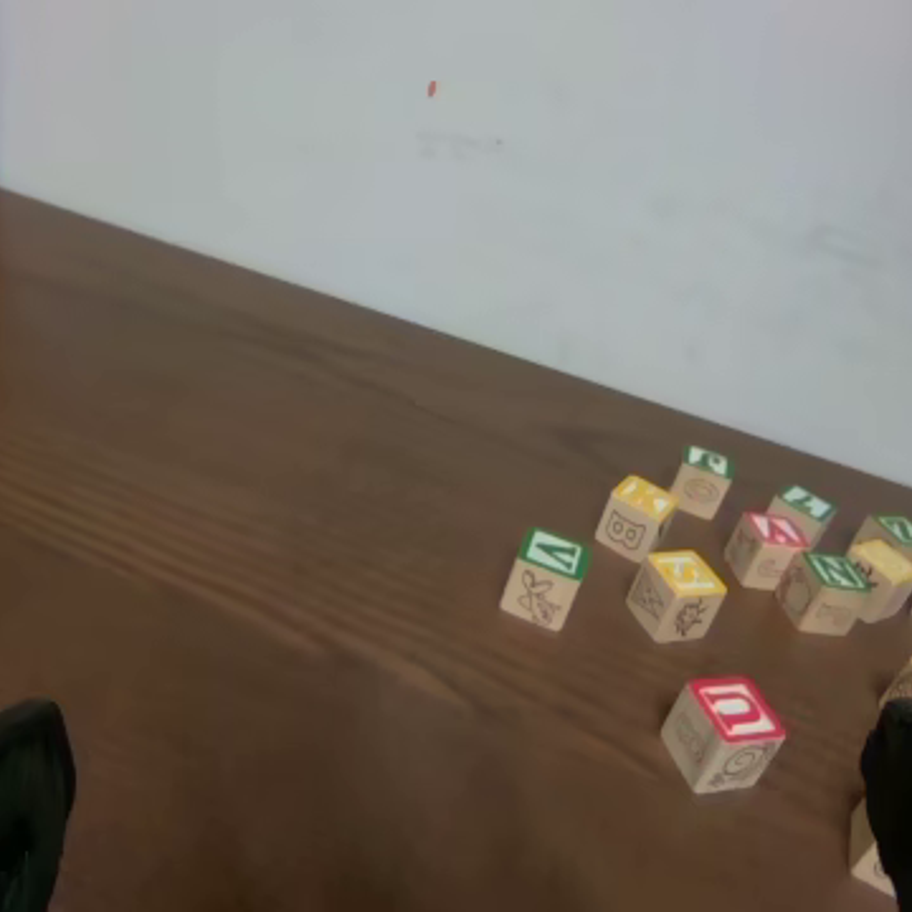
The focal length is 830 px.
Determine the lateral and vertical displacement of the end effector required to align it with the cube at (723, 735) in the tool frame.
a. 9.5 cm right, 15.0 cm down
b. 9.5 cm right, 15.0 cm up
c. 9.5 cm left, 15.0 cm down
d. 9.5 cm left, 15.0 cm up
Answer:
a
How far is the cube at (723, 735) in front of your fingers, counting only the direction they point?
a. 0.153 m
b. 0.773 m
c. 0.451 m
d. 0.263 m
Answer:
a
